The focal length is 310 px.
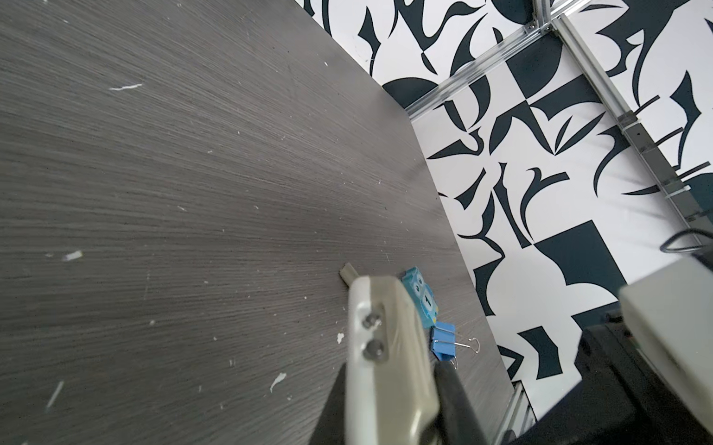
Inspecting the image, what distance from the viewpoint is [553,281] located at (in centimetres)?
67.0

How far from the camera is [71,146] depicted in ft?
0.62

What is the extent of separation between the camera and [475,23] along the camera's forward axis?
0.71 m

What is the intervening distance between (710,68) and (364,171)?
2.472ft

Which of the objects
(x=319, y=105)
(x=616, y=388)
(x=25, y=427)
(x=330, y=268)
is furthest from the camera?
(x=319, y=105)

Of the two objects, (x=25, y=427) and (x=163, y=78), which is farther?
(x=163, y=78)

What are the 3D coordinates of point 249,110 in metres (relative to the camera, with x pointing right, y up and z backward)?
(-0.104, 0.105, -0.320)

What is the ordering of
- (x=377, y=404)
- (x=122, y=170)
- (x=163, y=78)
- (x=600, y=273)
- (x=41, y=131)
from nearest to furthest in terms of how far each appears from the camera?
1. (x=377, y=404)
2. (x=41, y=131)
3. (x=122, y=170)
4. (x=163, y=78)
5. (x=600, y=273)

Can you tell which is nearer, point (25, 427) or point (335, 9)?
point (25, 427)

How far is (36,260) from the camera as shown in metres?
0.16

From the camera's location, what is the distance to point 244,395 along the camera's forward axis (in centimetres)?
20.8

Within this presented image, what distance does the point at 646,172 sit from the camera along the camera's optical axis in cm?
58.7

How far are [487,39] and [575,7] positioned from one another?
0.710 ft

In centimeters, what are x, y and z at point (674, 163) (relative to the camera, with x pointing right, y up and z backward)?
(65.8, 11.3, -56.2)

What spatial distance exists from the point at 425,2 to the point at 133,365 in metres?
0.73

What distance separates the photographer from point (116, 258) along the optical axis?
0.18 meters

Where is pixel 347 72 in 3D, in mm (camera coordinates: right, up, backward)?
(-13, 274, -597)

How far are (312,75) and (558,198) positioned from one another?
603mm

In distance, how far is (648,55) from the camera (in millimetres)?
607

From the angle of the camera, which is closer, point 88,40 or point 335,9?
point 88,40

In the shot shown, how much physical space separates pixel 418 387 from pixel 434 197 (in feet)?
2.35

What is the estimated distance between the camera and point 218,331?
0.21 metres

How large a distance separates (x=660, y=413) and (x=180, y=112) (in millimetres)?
321
